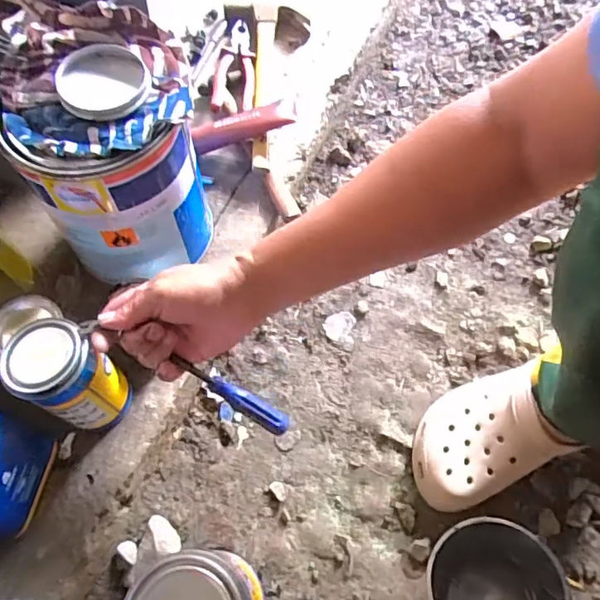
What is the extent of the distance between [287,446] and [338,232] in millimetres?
298

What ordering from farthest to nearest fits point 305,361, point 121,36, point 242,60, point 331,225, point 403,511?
1. point 242,60
2. point 305,361
3. point 403,511
4. point 121,36
5. point 331,225

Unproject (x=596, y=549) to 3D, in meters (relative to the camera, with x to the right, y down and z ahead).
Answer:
(0.319, 0.269, 0.570)

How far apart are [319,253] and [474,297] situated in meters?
0.343

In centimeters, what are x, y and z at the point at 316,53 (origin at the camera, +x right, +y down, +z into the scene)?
(2.5, -37.5, 80.5)

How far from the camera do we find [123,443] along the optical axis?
54.6 cm

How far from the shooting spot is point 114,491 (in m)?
0.526

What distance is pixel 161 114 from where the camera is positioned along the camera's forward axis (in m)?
0.462

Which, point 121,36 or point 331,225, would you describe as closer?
point 331,225

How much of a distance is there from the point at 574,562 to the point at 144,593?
0.445 metres

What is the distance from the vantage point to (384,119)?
0.812m

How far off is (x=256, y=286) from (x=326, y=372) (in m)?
0.240

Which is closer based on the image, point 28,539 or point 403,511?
point 28,539

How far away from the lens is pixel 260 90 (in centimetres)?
73.0

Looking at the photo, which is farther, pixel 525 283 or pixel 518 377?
pixel 525 283

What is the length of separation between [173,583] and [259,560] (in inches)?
6.07

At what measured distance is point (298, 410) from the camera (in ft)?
2.044

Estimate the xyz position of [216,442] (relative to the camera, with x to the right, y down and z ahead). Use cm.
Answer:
(-9.5, 16.3, 60.6)

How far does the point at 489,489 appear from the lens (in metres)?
0.547

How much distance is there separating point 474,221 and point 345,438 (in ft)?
1.044

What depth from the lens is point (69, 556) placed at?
502 millimetres

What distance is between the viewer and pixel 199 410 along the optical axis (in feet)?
2.013

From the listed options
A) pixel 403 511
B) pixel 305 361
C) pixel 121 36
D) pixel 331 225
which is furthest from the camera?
pixel 305 361
